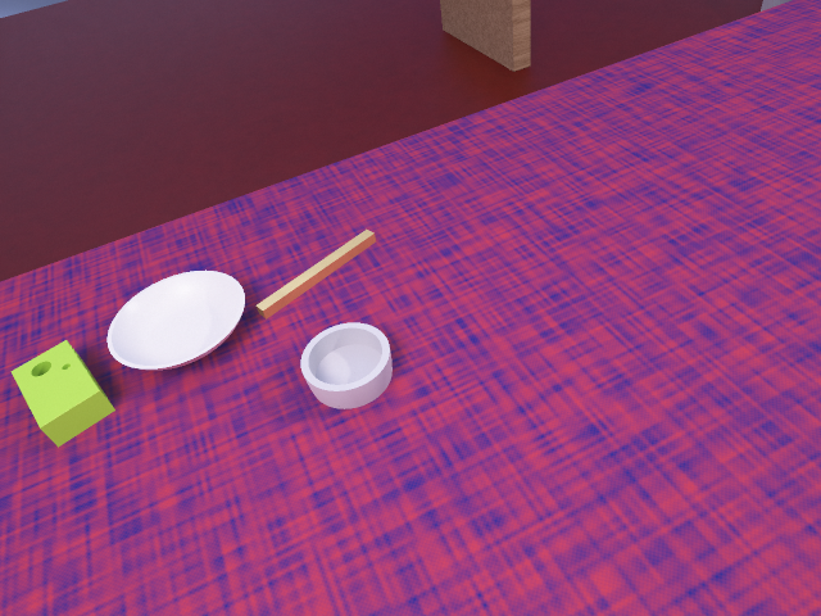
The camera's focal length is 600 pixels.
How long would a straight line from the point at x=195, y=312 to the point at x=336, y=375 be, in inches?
5.4

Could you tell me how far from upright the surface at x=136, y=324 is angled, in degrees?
49

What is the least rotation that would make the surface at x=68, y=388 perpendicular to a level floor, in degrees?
90

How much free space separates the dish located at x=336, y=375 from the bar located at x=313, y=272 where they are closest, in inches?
2.5

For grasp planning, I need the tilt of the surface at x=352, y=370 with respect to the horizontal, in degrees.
0

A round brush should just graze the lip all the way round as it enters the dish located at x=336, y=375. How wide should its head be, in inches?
1.9

